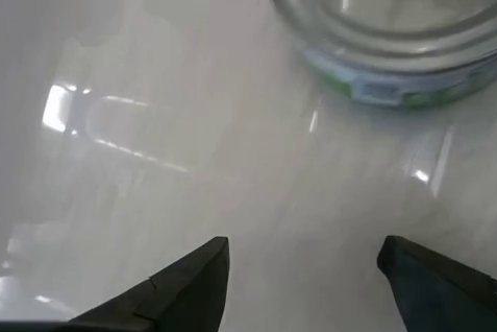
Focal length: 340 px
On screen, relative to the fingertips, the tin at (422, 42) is higher.
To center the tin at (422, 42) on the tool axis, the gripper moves 0.036 meters to the right and 0.064 meters up.
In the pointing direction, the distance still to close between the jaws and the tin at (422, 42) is 0.023 meters.
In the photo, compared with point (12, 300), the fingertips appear higher.
